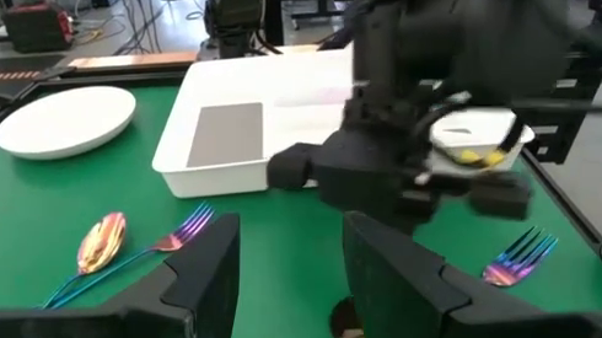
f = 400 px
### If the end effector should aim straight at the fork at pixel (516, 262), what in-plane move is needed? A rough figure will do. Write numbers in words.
Twenty-one centimetres to the right / fourteen centimetres down

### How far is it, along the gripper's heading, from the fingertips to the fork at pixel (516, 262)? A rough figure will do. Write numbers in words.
Nineteen centimetres

